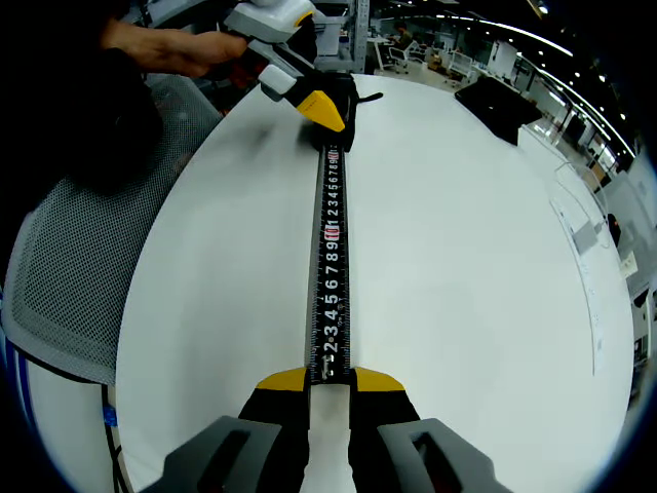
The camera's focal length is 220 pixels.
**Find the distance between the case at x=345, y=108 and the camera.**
In camera coordinates, the case at x=345, y=108 has a depth of 18.5 cm.

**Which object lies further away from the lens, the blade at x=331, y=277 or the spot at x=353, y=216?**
Between the blade at x=331, y=277 and the spot at x=353, y=216, the more distant from the lens is the spot at x=353, y=216.

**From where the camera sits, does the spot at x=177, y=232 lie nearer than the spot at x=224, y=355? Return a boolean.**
False

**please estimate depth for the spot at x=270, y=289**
The distance between the lens and the spot at x=270, y=289 is 15.3 cm.

